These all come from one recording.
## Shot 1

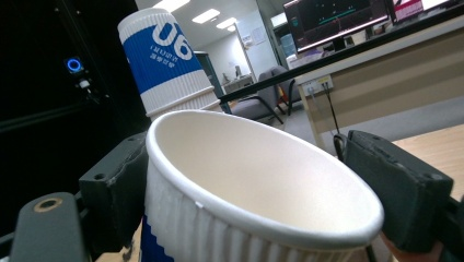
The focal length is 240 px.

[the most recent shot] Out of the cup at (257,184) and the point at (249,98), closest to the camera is the cup at (257,184).
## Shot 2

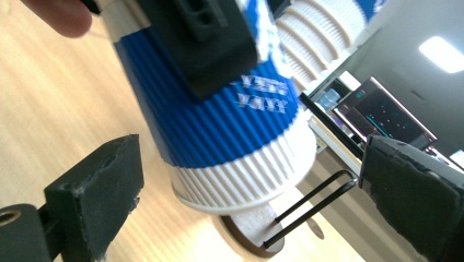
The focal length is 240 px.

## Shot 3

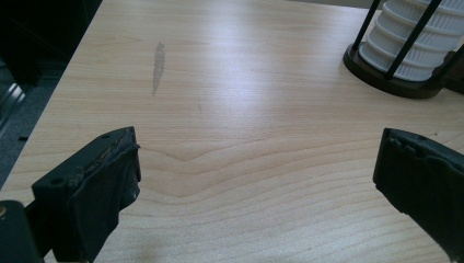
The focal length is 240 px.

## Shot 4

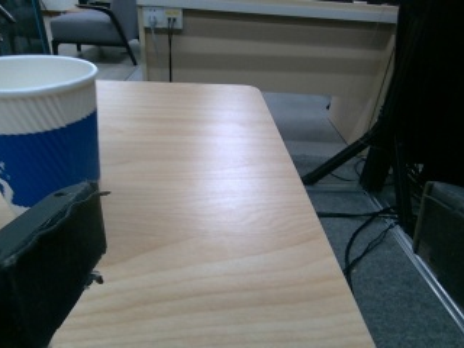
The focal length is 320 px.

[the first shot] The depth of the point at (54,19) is 1.2 metres.
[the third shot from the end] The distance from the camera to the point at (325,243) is 0.4 metres.
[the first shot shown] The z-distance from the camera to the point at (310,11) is 1.6 metres.
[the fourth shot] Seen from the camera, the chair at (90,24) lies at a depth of 2.9 metres.
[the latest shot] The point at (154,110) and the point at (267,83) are 1.3 metres apart.
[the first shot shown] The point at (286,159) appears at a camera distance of 0.1 metres.
